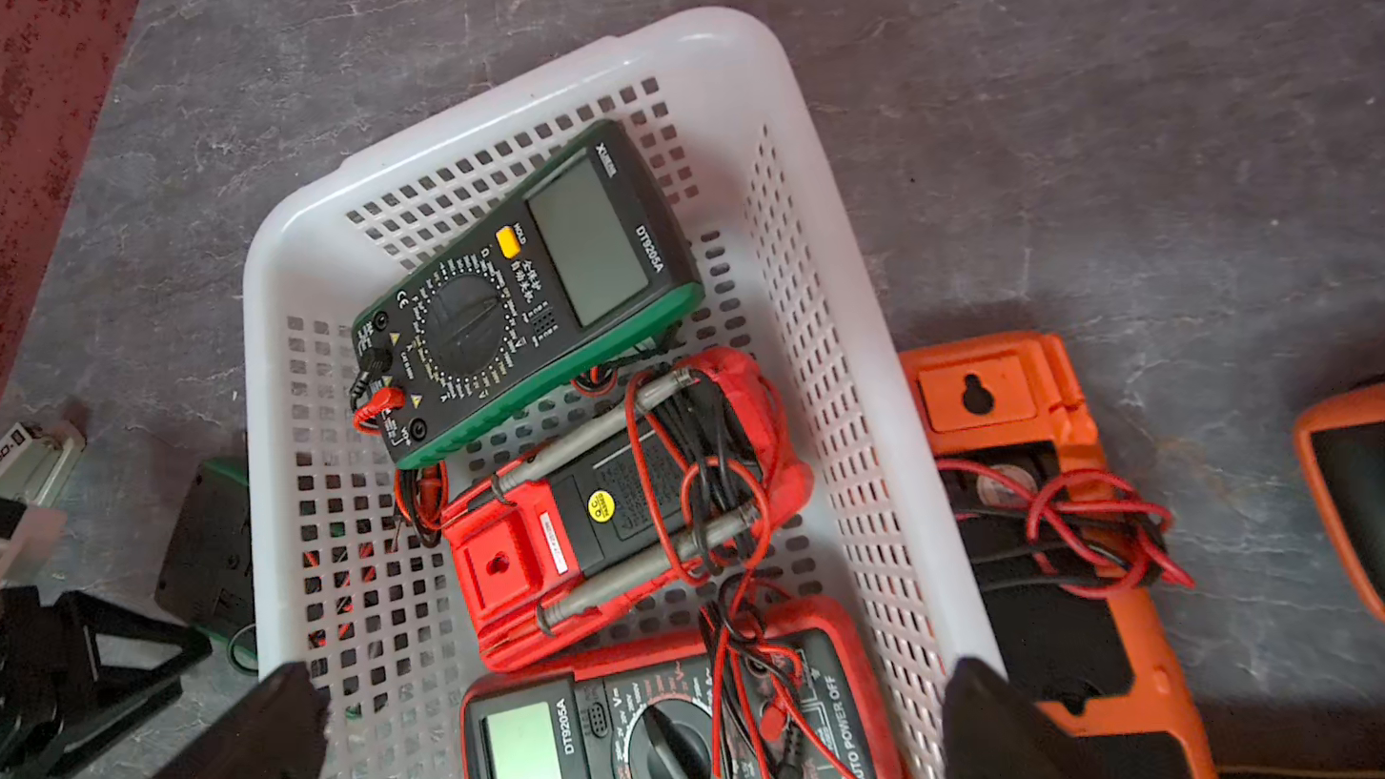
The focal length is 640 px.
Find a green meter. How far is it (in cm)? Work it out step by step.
Position in the image: (518, 293)
Opposite edges: (351, 394), (670, 213)
Apparent size = √((670 - 351)² + (394 - 213)²) = 367 px
Real size ≈ 17.0 cm
Depth = focal length · real size / apparent size = 640 · 17.0 / 367 = 29.6 cm
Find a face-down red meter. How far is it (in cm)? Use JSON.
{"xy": [608, 510], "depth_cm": 27.8}
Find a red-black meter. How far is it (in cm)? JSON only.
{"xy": [679, 768], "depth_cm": 25.7}
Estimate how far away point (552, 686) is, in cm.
28.7
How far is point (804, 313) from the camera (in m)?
0.266
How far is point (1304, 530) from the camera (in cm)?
25.2
